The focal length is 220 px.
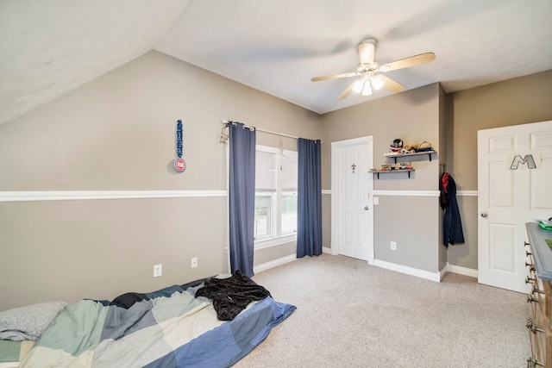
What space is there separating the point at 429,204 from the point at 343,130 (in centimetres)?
186

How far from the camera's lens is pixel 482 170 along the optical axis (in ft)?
9.85

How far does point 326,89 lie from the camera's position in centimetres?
333

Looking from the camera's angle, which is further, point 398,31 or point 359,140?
point 359,140

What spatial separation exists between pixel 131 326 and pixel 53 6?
6.60 feet

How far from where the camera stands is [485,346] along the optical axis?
5.99 feet

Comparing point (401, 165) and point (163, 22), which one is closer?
point (163, 22)

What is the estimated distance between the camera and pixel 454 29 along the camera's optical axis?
207 centimetres

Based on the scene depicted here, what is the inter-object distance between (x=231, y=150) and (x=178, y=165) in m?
0.70

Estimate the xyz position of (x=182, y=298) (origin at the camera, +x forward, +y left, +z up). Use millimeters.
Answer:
(2113, 883, -1082)

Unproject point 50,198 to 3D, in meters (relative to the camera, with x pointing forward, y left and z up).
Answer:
(1.90, 1.91, -0.12)

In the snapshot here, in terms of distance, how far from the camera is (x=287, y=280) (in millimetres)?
3078

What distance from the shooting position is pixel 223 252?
2947 millimetres

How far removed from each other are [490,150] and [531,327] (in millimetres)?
2411

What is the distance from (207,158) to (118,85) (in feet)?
3.69

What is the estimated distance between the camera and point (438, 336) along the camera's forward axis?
1951 millimetres

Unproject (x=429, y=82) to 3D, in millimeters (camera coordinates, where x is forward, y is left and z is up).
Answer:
(3127, -2149, 1421)

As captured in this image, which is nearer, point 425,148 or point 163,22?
point 163,22

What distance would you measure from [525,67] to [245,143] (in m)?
3.58

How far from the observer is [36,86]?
5.04 feet

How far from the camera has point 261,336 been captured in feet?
6.22

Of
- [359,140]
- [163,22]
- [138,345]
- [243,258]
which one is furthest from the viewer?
[359,140]

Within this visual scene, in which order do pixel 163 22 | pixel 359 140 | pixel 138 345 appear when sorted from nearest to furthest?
pixel 138 345 < pixel 163 22 < pixel 359 140
